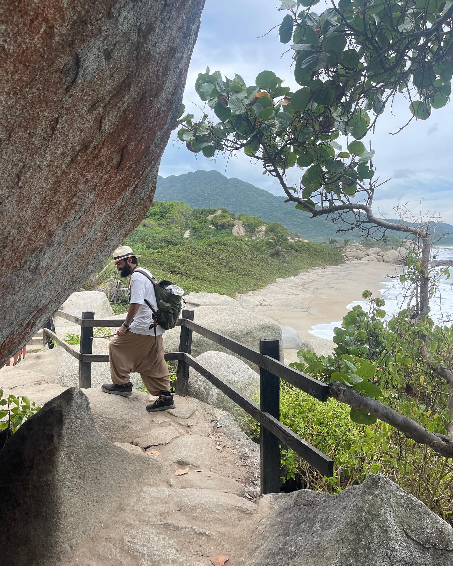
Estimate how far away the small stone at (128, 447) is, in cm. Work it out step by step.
Edges: (113, 443), (143, 452)
Physical span ≈ 27.3 cm
Span in the image = √((143 − 113)² + (452 − 443)²) = 31 px
Focal length ≈ 410 px
Distance from the camera = focal length × physical span ÷ span in the image = 410 × 27.3 ÷ 31 = 361.1 cm
